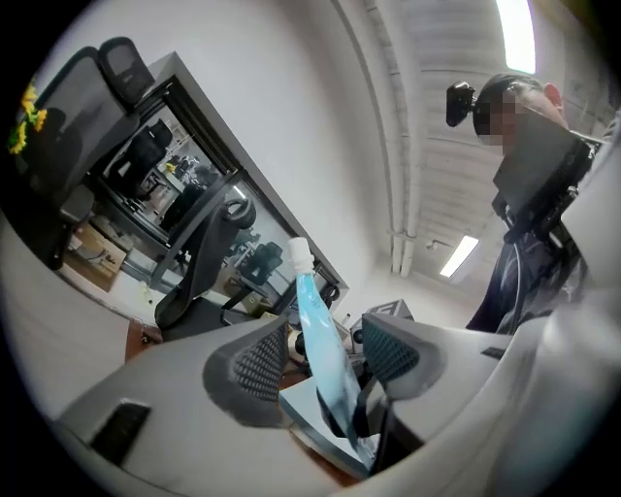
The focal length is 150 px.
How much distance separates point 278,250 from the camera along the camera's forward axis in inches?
65.18

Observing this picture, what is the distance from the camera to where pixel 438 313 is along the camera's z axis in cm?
227.3

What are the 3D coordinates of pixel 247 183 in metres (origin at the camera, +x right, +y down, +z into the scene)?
(-0.598, -0.472, 1.057)

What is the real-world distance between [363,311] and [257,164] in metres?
3.052

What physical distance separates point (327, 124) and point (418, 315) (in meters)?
3.403

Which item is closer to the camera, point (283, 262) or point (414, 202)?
point (414, 202)

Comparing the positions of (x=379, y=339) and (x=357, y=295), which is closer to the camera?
(x=379, y=339)

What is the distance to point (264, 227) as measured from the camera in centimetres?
141.6

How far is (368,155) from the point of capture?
1695 millimetres

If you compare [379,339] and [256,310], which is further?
[256,310]

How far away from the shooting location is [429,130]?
1.114 meters

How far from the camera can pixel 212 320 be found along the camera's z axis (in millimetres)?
650

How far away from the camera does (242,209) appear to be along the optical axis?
0.563 metres

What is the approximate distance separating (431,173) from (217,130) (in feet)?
7.261

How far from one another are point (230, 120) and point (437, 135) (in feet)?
6.165

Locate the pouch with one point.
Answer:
(315,330)

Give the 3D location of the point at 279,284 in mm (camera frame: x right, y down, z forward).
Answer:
(-564, 571, 1873)

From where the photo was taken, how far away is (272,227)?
1.477m
